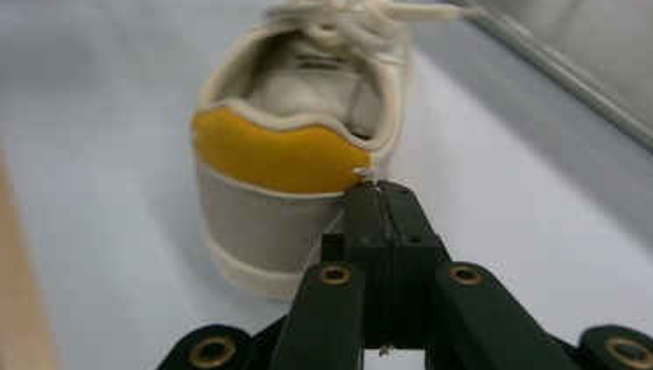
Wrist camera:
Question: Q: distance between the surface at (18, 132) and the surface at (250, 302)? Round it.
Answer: Roughly 14 centimeters

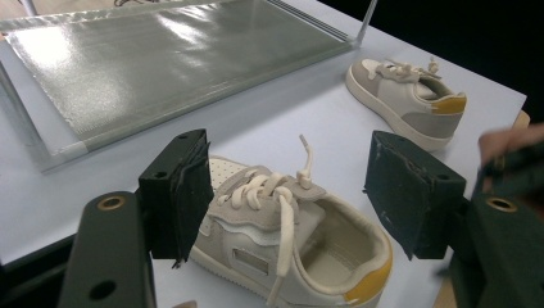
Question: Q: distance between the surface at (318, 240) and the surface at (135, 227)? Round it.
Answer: Roughly 13 centimeters

